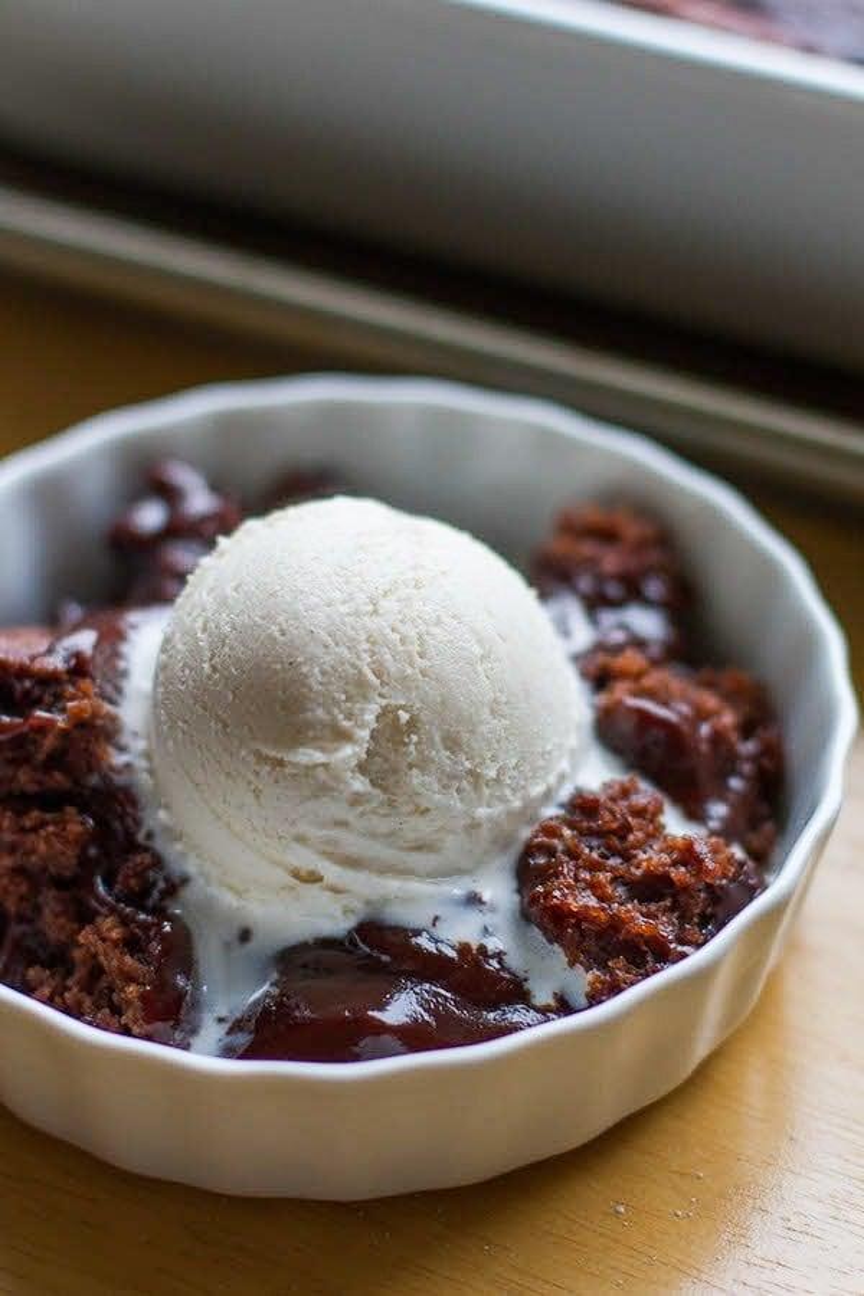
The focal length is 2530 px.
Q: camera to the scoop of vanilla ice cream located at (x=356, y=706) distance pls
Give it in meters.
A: Roughly 0.309 m.
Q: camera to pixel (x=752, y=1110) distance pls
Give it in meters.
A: Roughly 0.316 m.
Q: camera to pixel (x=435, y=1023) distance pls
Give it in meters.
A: Roughly 0.297 m.
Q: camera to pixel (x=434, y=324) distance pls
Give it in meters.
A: Roughly 0.410 m.
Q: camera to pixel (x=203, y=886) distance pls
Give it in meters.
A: Roughly 0.314 m.
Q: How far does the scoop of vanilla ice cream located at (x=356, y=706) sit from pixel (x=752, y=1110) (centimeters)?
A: Just about 7.1 cm.
